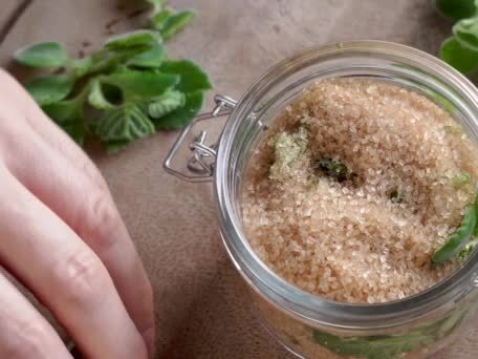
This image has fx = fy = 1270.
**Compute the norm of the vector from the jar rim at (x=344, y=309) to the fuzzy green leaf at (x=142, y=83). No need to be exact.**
14 cm

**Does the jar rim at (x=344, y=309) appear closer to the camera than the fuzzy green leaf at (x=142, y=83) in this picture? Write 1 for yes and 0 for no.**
1

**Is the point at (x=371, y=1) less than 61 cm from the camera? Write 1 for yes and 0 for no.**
1

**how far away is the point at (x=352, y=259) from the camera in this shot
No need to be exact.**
37 cm

